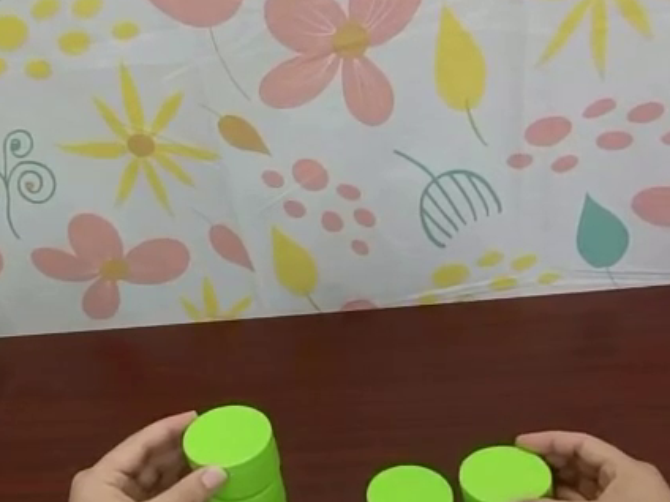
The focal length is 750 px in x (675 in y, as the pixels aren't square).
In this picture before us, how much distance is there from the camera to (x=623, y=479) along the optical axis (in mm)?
435

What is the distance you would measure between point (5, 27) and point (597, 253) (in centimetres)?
53.7

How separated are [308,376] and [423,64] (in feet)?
1.028

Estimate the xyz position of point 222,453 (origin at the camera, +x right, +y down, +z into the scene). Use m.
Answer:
(-0.064, 0.129, 0.421)

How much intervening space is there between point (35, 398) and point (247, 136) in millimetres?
347

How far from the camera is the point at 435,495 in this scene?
477 mm

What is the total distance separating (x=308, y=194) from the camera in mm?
654

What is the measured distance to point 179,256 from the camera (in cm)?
69.1

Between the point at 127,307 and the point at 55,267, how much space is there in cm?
8.4

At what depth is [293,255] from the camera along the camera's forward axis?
27.41 inches

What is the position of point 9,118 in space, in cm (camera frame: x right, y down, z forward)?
(-27.2, -12.4, 60.5)

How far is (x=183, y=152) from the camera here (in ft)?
2.012

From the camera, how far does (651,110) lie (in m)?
0.599

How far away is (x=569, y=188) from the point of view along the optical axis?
0.650 meters

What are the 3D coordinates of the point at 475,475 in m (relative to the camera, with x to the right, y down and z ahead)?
(0.085, 0.154, 0.470)

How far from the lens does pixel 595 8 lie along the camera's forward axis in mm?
555
